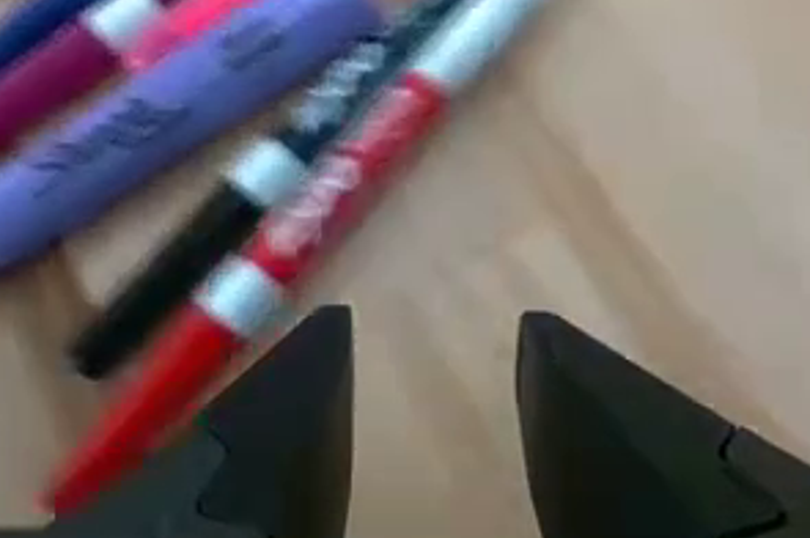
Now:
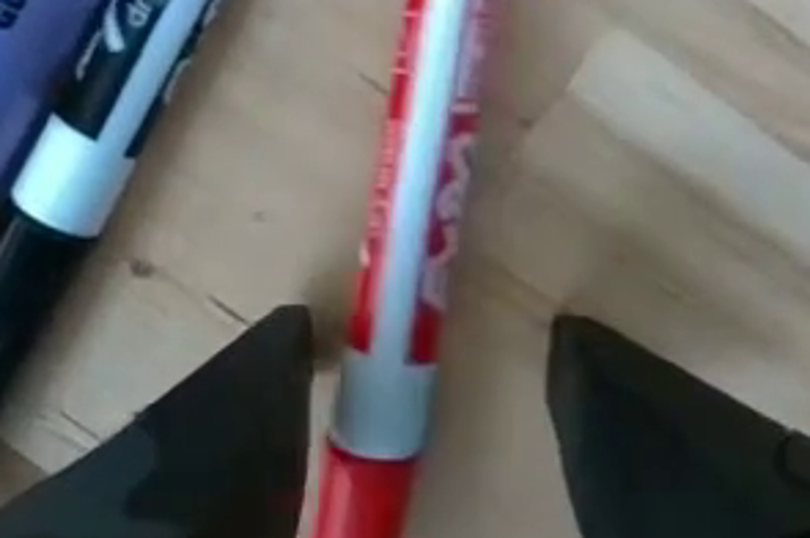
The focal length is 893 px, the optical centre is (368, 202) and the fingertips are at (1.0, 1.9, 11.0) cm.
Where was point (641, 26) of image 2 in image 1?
[564, 234]
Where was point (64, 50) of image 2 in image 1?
[255, 97]
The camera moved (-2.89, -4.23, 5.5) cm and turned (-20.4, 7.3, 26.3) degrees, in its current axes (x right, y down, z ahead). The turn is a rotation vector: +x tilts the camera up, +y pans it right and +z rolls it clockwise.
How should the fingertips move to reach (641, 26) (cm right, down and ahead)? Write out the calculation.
In image 1: (564, 234)
Lens distortion: small
Without the rotation = (564, 234) rotated by (20.4, -7.3, -26.3) degrees = (378, -151)
Parallax in x = 378 − 641 = -263 px
Pixels from centre = 378 − 368 = 10 px
Depth = (focal length × move right − pixels from centre × move ahead) ÷ parallax = (893 × (-2.89) − 10 × 5.5) ÷ (-263) = (-2580.77 − 55) ÷ (-263) = -2635.77 ÷ (-263) = 10.0 cm
Right of the camera = (x − centre x) × depth ÷ focal length = (641 − 368) × 10.0 ÷ 893 = 3.1 cm
Down from the camera = (y − centre y) × depth ÷ focal length = (26 − 202) × 10.0 ÷ 893 = -2.0 cm
Offset = (right, down, depth) − fingertips = (3.1, -2.0, 10.0) − (1.0, 1.9, 11.0) = (2.1, -3.9, -1.0) cm
Is that point where the fingertips would close? no
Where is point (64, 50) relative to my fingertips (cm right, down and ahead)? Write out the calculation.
In image 1: (255, 97)
Lens distortion: small
Without the rotation = (255, 97) rotated by (20.4, -7.3, -26.3) degrees = (4, -150)
Parallax in y = -150 − 50 = -200 px
Pixels from centre = -150 − 202 = -352 px
Depth = (focal length × move down − pixels from centre × move ahead) ÷ parallax = (893 × (-4.23) − (-352) × 5.5) ÷ (-200) = (-3777.39 − (-1936)) ÷ (-200) = -1841.39 ÷ (-200) = 9.2 cm
Right of the camera = (x − centre x) × depth ÷ focal length = (64 − 368) × 9.2 ÷ 893 = -3.1 cm
Down from the camera = (y − centre y) × depth ÷ focal length = (50 − 202) × 9.2 ÷ 893 = -1.6 cm
Offset = (right, down, depth) − fingertips = (-3.1, -1.6, 9.2) − (1.0, 1.9, 11.0) = (-4.1, -3.5, -1.8) cm
Is that point where the fingertips would close? no
